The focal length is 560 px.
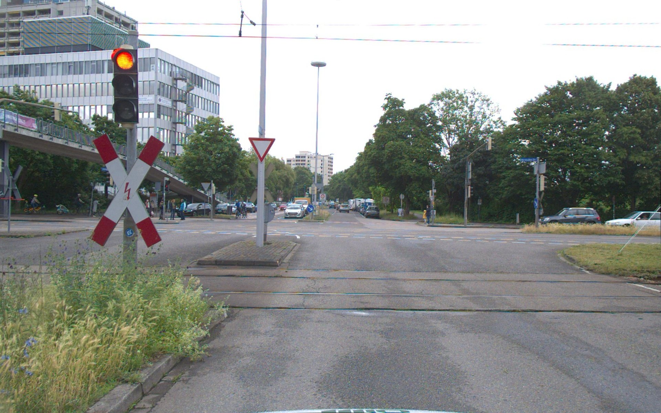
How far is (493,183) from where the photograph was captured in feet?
199

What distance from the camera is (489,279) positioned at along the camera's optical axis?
470 inches

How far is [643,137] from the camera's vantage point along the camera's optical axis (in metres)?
52.6

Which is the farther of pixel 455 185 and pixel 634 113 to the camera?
pixel 455 185

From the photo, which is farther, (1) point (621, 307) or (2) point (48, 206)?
(2) point (48, 206)

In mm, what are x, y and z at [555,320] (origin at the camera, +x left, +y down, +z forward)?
(-2975, 1521, 7526)

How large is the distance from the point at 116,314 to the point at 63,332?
44 cm

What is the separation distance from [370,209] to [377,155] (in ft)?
27.2

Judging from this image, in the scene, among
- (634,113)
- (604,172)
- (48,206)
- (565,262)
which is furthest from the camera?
(48,206)

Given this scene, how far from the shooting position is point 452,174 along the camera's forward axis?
61.3 metres

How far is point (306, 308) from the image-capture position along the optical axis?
826 cm

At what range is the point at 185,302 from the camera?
6.25 metres

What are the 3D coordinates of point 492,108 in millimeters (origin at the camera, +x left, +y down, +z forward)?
(-18830, -10821, 67055)

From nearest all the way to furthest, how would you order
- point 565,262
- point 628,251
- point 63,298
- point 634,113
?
point 63,298
point 565,262
point 628,251
point 634,113

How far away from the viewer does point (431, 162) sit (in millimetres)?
65696

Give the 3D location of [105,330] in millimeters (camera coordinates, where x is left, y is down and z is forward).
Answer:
(1936, 1020, 4672)

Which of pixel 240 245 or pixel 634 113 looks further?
pixel 634 113

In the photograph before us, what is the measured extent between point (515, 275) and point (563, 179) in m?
45.8

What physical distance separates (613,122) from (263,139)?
4552cm

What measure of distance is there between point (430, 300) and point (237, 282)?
12.3 feet

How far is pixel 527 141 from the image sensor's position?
53.0m

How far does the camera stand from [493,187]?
195 feet

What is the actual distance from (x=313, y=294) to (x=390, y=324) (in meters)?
2.61
